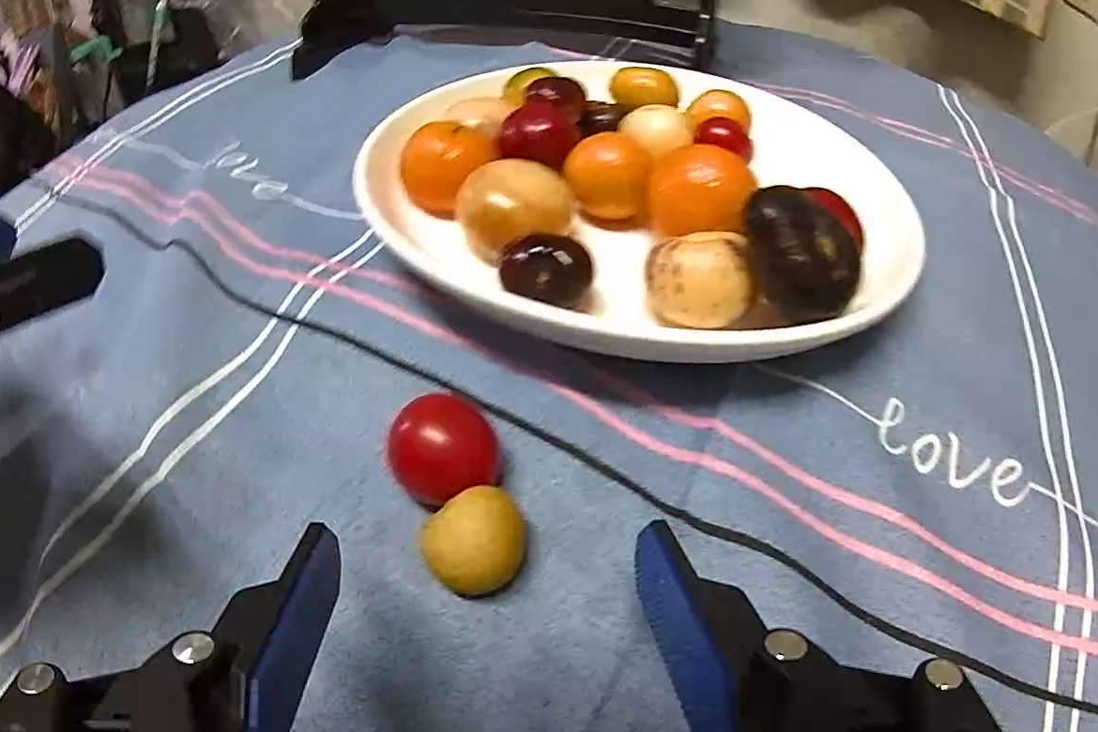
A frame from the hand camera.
Relative position in the image: is the white plate seen at (889, 299) right or left of the small yellow fruit seen at (473, 541)? Right.
left or right: which way does the white plate seen at (889, 299) go to reach the red tomato seen at (443, 447)? Left.
Toward the white plate seen at (889, 299), does the red tomato seen at (443, 447) need to move up or down in the image? Up.
